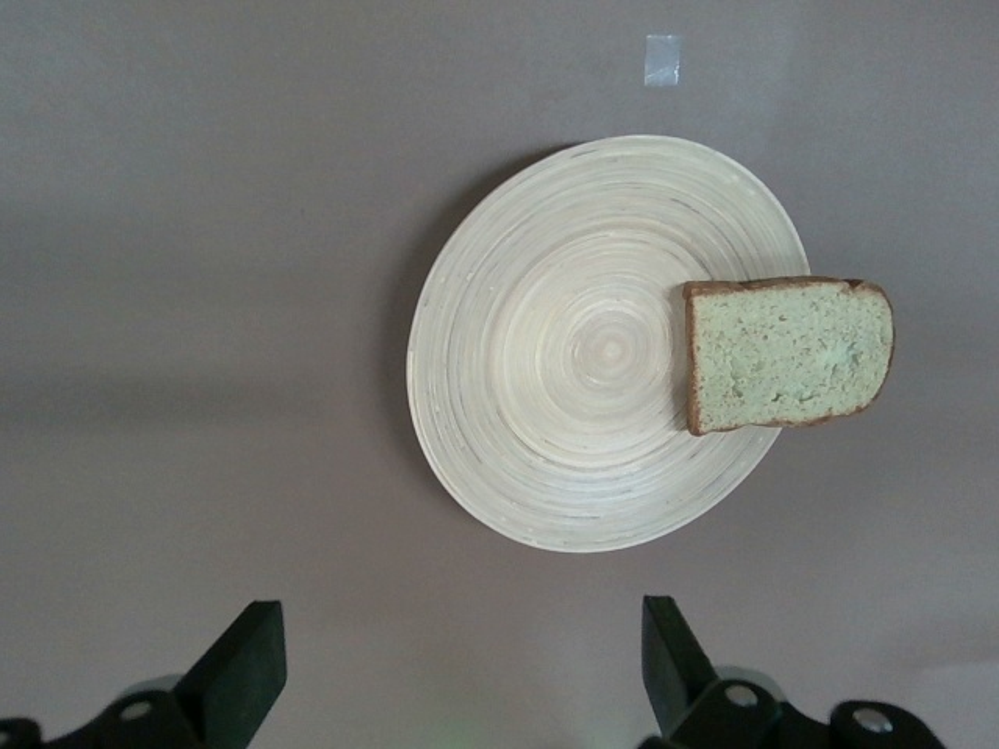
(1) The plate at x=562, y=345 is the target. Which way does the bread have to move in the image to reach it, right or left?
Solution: Left.
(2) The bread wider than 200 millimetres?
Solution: No.
